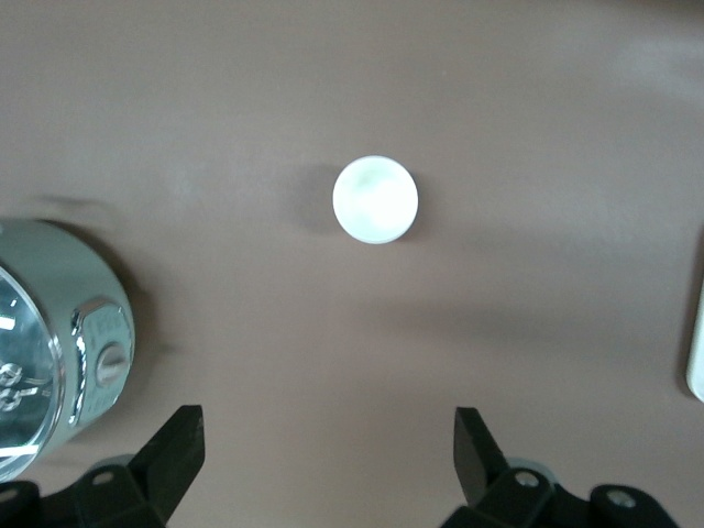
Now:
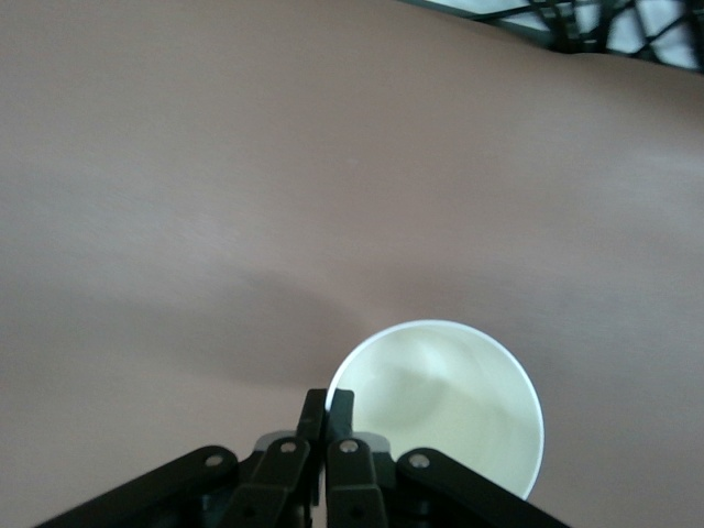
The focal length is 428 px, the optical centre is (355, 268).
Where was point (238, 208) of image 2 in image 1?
[374, 112]
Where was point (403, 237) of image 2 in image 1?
[479, 119]
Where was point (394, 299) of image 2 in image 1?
[476, 160]
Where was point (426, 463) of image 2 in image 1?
on the gripper
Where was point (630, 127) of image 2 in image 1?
[629, 24]
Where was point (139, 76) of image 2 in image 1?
[302, 33]
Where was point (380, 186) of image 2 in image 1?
[462, 87]
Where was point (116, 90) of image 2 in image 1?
[289, 44]
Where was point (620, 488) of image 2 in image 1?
[628, 266]
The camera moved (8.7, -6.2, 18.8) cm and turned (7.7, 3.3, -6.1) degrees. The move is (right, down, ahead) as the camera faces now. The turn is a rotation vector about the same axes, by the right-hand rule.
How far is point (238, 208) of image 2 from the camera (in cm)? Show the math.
Match in image 1: (374, 112)
Lens distortion: small
Corrected for the turn = (374, 112) rotated by (-7.7, -3.3, 6.1) degrees = (362, 176)
Shift in x = 362 − 238 = 124 px
Pixels from centre = 362 − 355 = 7 px
Depth = (focal length × move right − pixels from centre × move ahead) ÷ shift = (428 × 8.7 − 7 × 18.8) ÷ 124 = (3723.6 − 131.6) ÷ 124 = 3592 ÷ 124 = 29.0 cm
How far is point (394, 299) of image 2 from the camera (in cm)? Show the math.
Match in image 1: (476, 160)
Lens distortion: small
Corrected for the turn = (476, 160) rotated by (-7.7, -3.3, 6.1) degrees = (455, 232)
Shift in y = 232 − 299 = -67 px
Pixels from centre = 232 − 268 = -36 px
Depth = (focal length × move down − pixels from centre × move ahead) ÷ shift = (428 × (-6.2) − (-36) × 18.8) ÷ (-67) = (-2653.6 − (-676.8)) ÷ (-67) = -1976.8 ÷ (-67) = 29.5 cm
